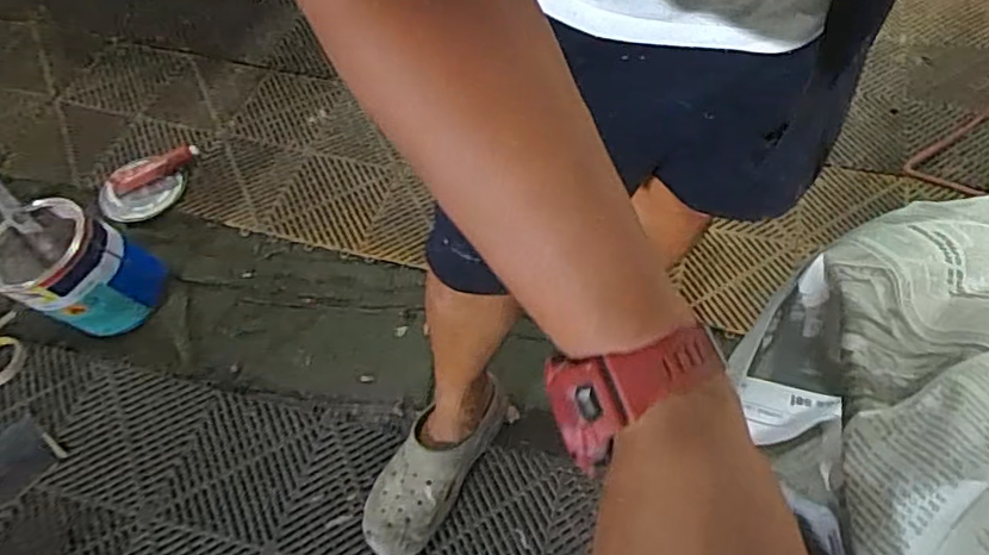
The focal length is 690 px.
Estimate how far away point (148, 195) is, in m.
1.36
